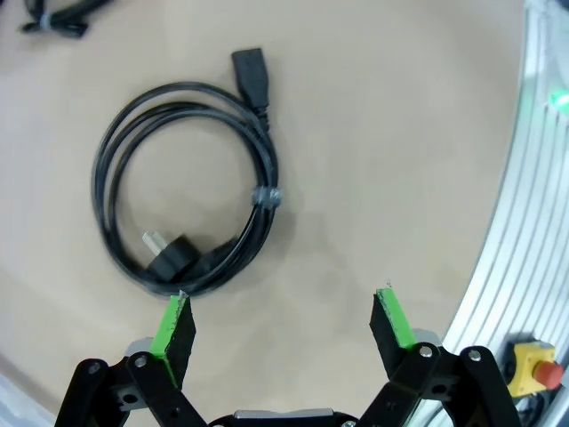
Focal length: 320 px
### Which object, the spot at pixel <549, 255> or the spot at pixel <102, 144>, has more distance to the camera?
spot at pixel <549, 255>

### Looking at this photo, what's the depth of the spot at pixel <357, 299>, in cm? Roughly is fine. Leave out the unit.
24

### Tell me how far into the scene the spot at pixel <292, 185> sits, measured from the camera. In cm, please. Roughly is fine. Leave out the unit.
24

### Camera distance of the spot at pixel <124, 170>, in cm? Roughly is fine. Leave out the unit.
24

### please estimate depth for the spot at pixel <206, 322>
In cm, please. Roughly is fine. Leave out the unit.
25

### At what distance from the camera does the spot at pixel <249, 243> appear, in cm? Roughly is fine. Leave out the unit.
22

